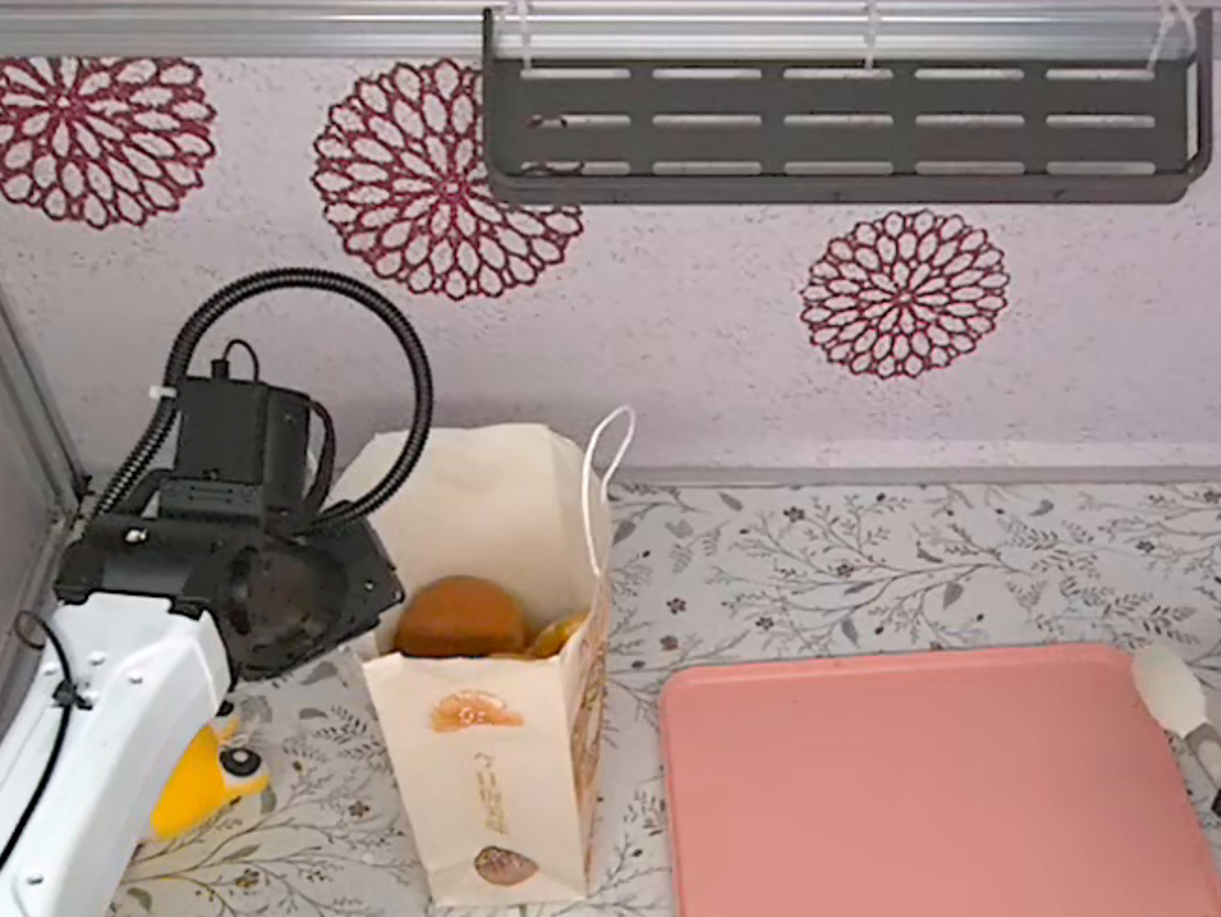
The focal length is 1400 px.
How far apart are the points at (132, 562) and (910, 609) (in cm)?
70.7
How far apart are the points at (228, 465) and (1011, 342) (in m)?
0.75
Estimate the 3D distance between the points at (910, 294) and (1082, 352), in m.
0.17
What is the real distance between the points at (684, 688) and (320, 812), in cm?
29.5
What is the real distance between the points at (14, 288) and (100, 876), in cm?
76.7
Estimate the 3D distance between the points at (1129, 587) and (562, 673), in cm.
59.4
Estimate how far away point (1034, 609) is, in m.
1.16
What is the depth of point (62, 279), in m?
1.12
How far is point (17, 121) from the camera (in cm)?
101.6
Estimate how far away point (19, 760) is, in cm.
51.2
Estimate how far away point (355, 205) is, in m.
1.07
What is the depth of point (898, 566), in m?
1.19
